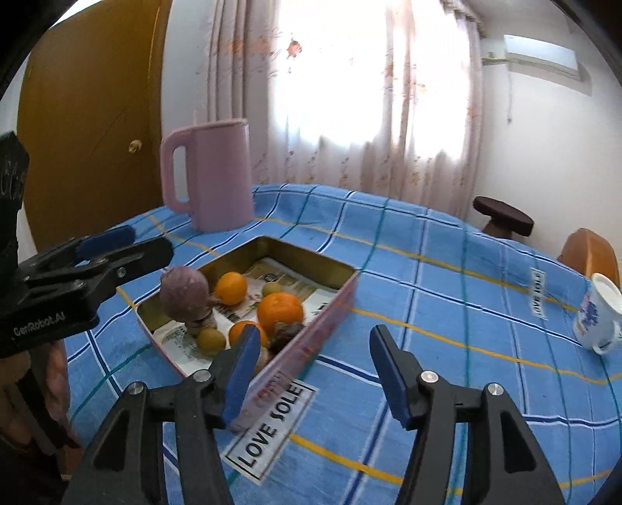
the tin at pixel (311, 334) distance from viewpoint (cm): 18.8
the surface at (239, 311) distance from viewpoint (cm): 25.4
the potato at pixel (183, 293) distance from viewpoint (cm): 17.4
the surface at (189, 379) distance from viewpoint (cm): 6.9
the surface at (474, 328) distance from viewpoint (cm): 23.4
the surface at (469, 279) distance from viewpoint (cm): 31.4
